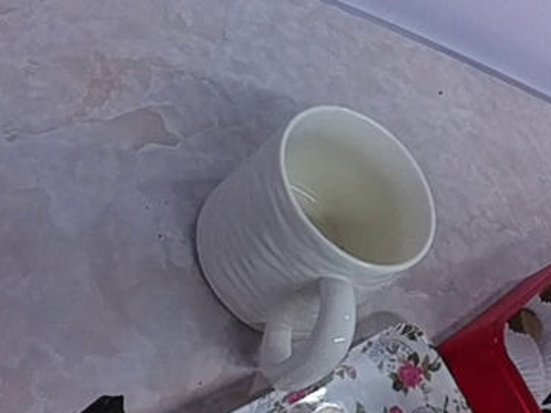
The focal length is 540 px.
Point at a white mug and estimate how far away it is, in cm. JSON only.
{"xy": [327, 252], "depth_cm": 22.1}
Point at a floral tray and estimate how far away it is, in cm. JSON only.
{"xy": [395, 389], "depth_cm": 29.5}
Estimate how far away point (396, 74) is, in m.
0.496
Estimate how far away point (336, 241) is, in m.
0.308
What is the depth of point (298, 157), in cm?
27.9
